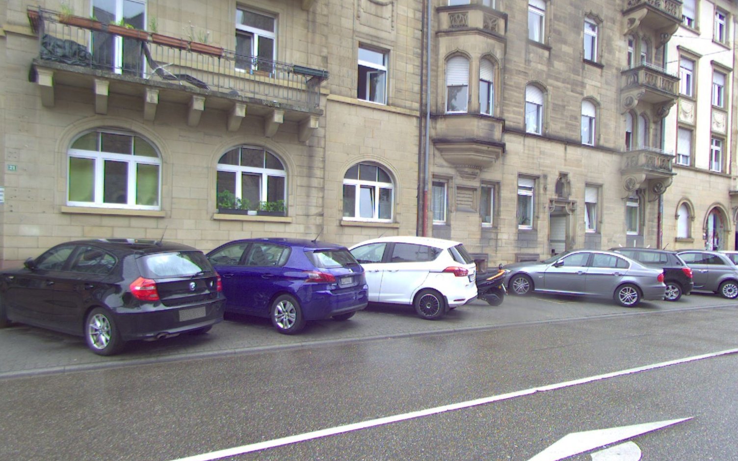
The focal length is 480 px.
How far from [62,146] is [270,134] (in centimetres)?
490

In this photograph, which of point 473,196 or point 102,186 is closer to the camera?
point 102,186

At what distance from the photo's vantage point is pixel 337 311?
8.94 m

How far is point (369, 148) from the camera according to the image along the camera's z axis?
15.8 m

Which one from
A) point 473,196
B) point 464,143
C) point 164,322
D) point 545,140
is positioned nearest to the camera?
point 164,322

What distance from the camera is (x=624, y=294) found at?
1265 cm

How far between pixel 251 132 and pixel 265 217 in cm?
228

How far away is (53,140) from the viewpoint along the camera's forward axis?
442 inches

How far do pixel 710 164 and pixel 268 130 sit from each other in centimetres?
2693

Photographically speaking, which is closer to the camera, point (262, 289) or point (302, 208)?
point (262, 289)

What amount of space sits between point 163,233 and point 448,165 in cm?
973

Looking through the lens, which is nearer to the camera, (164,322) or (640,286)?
(164,322)

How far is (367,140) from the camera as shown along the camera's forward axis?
15675 mm

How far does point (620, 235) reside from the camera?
2261 cm

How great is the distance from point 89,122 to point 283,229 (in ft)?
17.2

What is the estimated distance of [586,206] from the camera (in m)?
22.8

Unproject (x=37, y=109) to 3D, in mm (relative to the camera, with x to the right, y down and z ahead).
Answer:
(-7327, -2575, 11051)

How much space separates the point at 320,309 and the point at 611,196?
19.2m

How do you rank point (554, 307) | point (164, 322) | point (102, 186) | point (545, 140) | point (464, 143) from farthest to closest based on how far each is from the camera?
1. point (545, 140)
2. point (464, 143)
3. point (102, 186)
4. point (554, 307)
5. point (164, 322)

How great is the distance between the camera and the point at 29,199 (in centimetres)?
1101

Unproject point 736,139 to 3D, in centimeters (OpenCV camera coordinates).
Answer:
(2231, -534, 2856)

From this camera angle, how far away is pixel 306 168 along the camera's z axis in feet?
46.6

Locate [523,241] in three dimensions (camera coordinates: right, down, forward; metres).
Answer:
(6.29, 0.41, 19.34)
